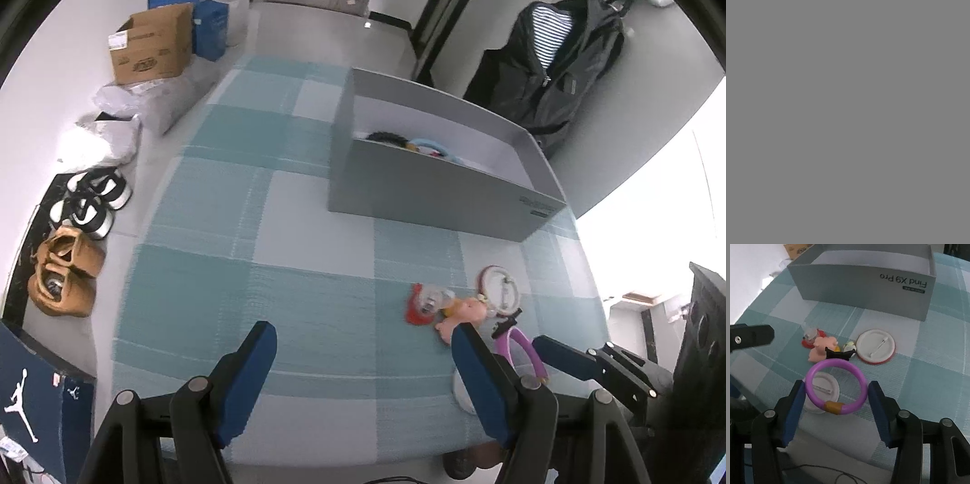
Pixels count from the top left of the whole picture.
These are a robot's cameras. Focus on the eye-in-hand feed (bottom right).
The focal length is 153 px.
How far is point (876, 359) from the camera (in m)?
0.145
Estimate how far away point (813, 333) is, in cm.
16.8
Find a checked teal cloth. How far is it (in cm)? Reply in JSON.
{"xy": [945, 376], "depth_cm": 12.0}
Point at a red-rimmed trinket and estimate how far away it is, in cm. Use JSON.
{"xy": [812, 337], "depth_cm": 16.6}
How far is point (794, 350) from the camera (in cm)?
17.8
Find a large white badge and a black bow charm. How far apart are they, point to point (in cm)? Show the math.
Large white badge: at (876, 346), depth ≈ 15.4 cm
Black bow charm: at (840, 354), depth ≈ 13.9 cm
Gap across the image ≈ 3.9 cm
Depth gap = 15.4 - 13.9 = 1.5 cm
Straight-line distance = √(gap across the image² + depth gap²) = √(3.9² + 1.5²) = 4.2 cm
